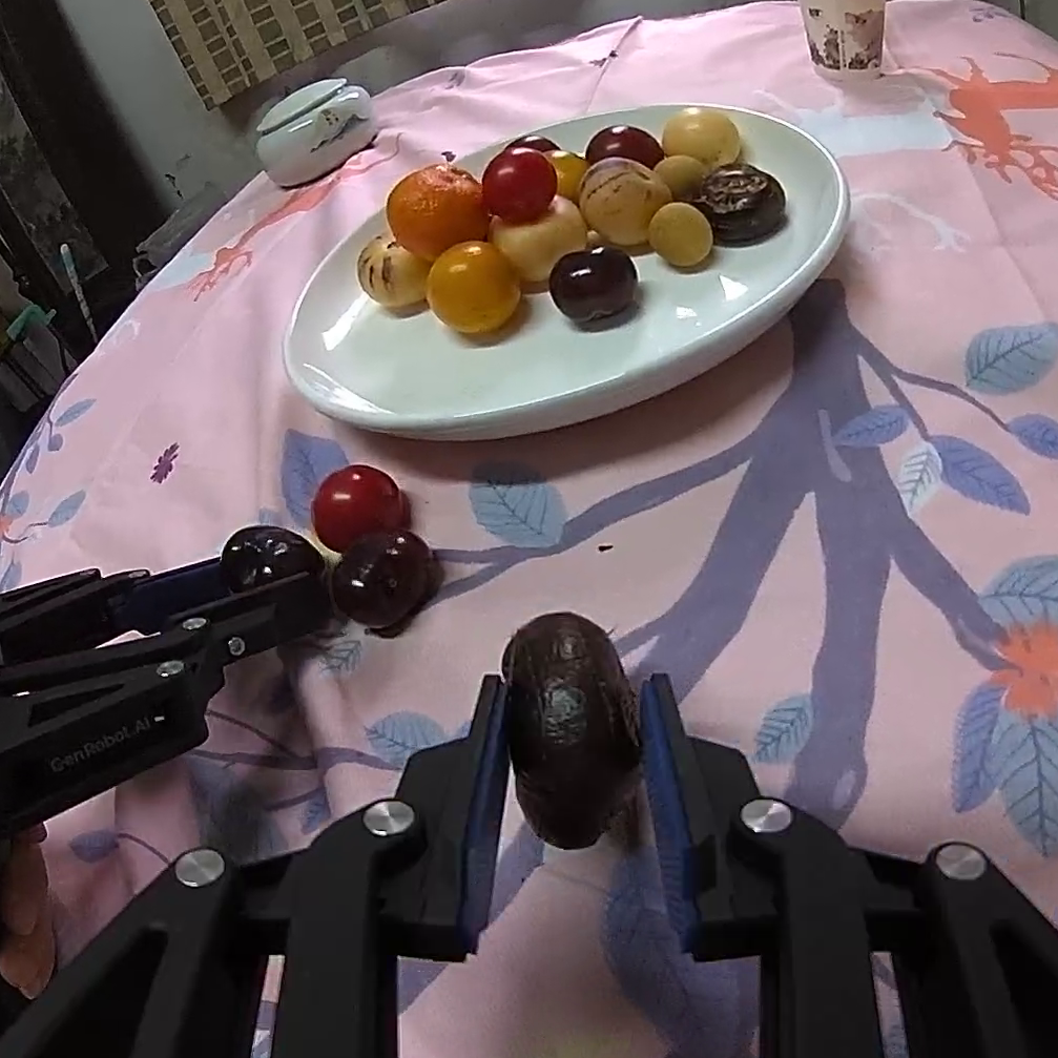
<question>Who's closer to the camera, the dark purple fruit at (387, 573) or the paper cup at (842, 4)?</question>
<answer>the dark purple fruit</answer>
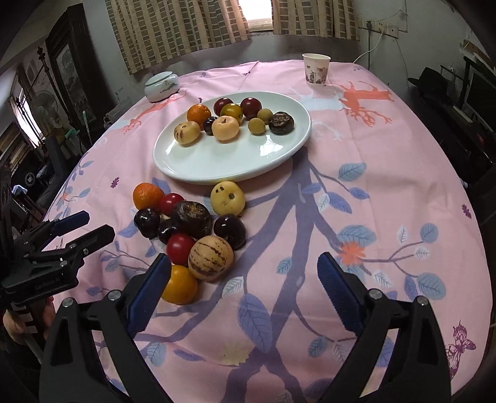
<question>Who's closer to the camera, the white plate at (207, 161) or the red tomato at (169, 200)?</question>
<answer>the red tomato</answer>
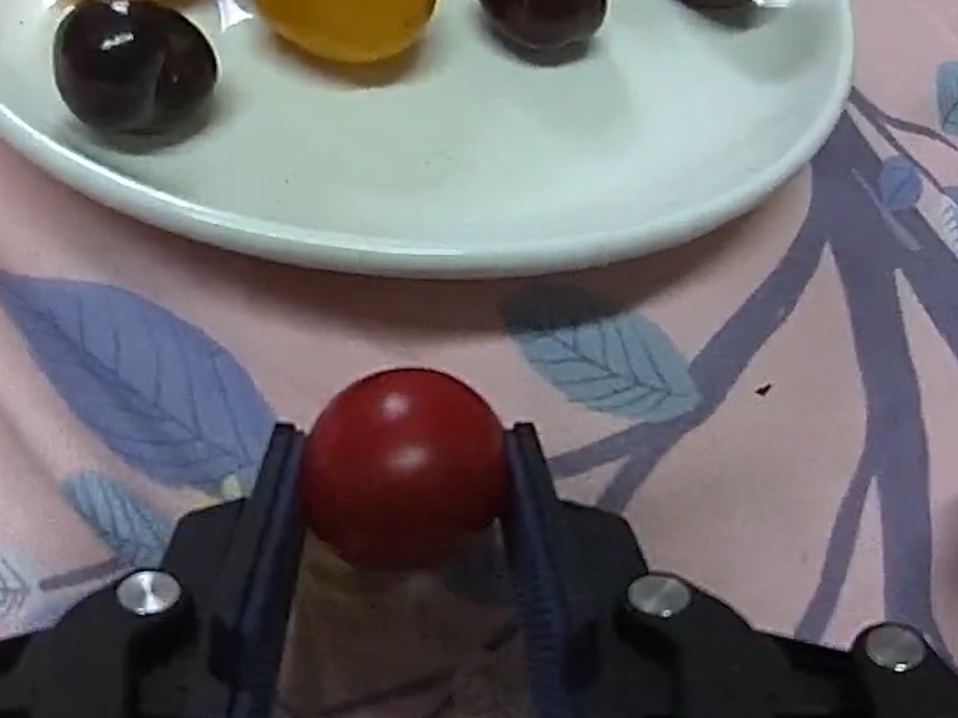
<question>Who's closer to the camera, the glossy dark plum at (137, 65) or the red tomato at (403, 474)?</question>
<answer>the red tomato</answer>
